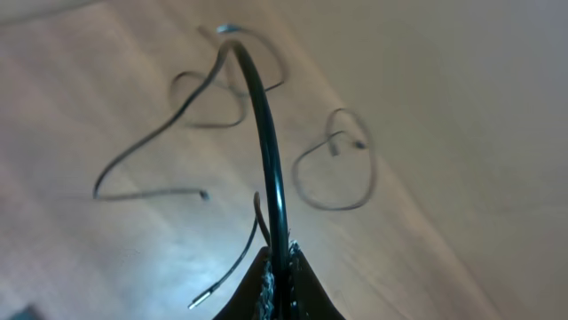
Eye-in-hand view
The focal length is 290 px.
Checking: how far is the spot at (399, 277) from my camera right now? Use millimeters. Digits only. 700
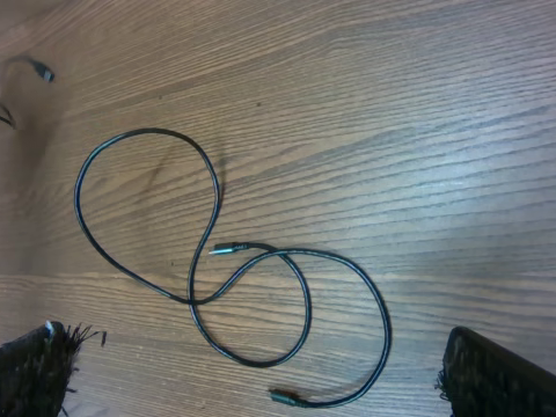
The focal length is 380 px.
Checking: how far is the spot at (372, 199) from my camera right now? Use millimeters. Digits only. 325
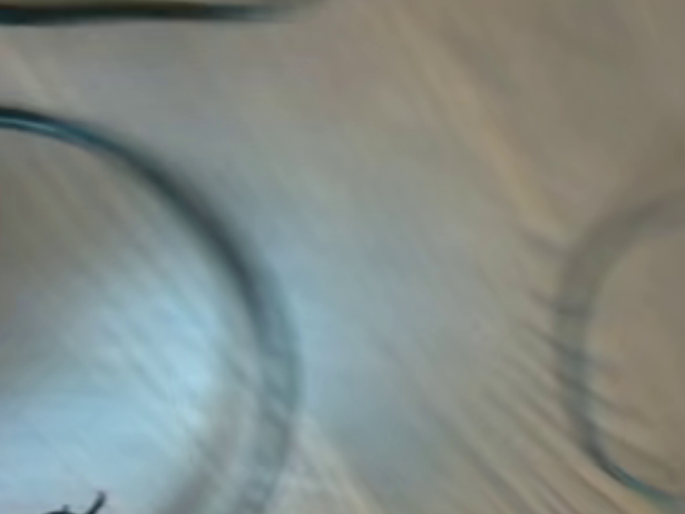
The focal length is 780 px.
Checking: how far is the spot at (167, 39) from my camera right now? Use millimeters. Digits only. 232
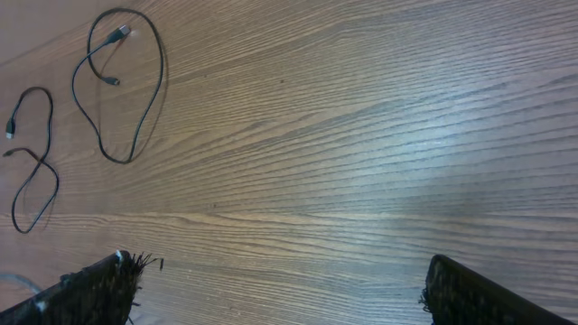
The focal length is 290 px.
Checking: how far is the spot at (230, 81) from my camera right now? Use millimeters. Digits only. 413
